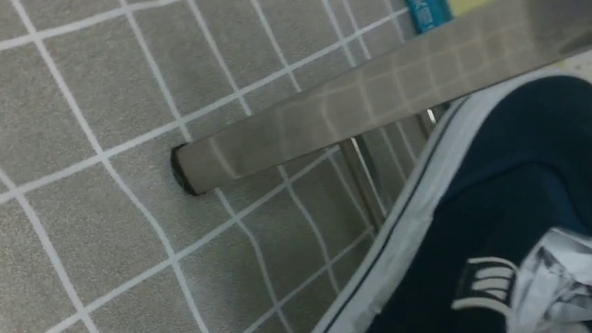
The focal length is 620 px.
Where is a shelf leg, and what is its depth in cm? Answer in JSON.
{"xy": [371, 112], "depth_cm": 18.9}
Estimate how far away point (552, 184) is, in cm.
22.3
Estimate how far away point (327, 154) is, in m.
0.331
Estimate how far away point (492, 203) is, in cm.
21.5
